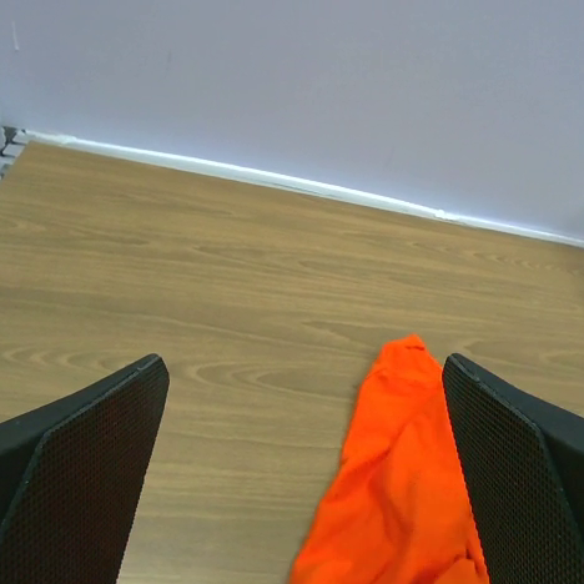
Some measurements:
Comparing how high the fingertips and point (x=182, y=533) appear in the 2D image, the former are higher.
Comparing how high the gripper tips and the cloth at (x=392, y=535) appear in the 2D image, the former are higher.
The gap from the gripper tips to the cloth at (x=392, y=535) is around 11.5 inches.
